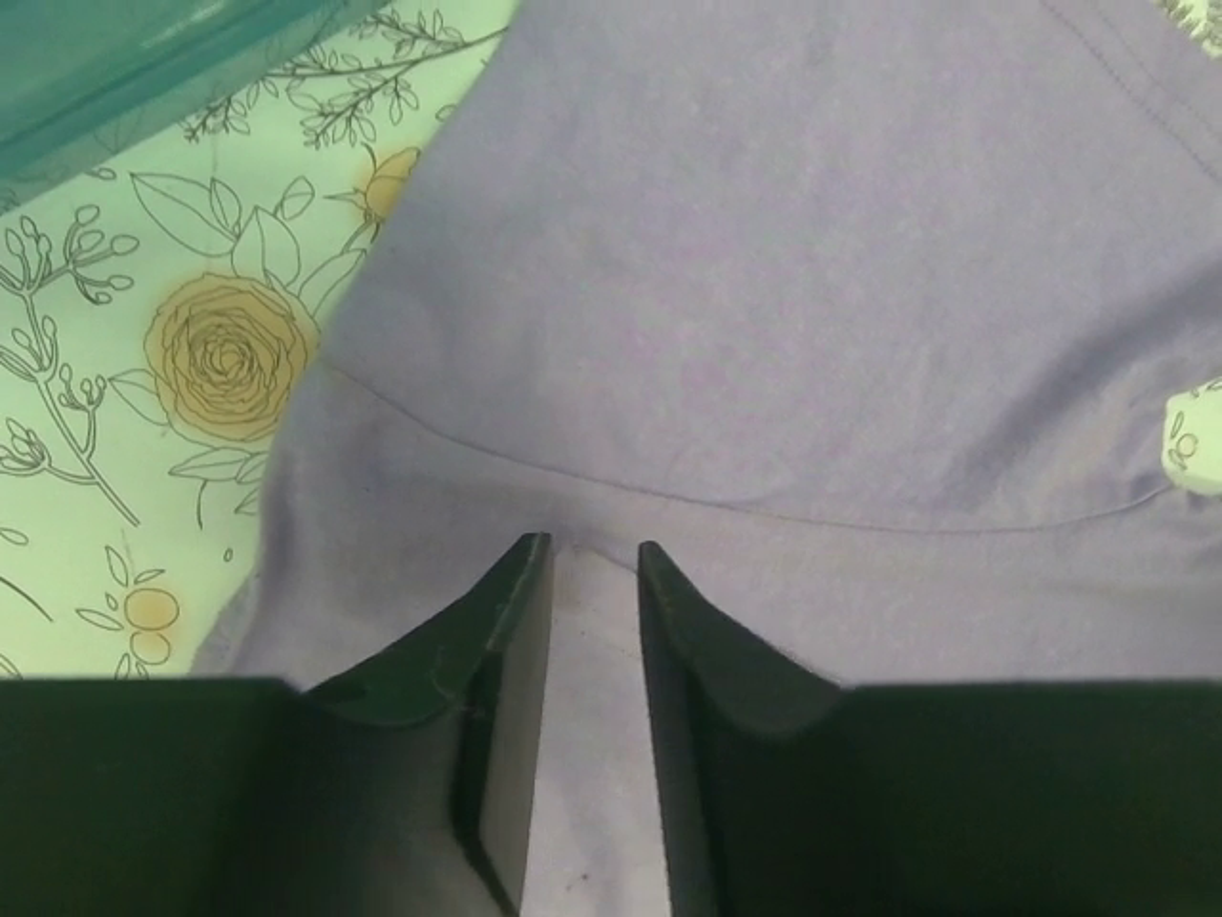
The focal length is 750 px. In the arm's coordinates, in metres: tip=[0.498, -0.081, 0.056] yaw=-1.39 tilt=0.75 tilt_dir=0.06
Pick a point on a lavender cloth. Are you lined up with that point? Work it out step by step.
Lavender cloth: pixel (825, 297)
Where the gripper would land if it went straight down: (574, 517)
Gap right in the picture ~ 0.061 m
Gap up in the picture ~ 0.054 m
Picture right, in the arm's axes = (cos(yaw), sin(yaw)) = (cos(-1.39), sin(-1.39)) = (0.180, -0.984)
Picture up, in the arm's axes = (-sin(yaw), cos(yaw)) = (0.984, 0.180)
Move = gap right * picture right + gap up * picture up = 0.061 * (0.180, -0.984) + 0.054 * (0.984, 0.180) = (0.064, -0.050) m
Target = tip + move = (0.498, -0.081) + (0.064, -0.050) = (0.562, -0.131) m
Length of the move = sqrt(0.064**2 + (-0.050)**2) = 0.081 m
Lined up (within 0.02 m)? 0.081 >= 0.02, so no
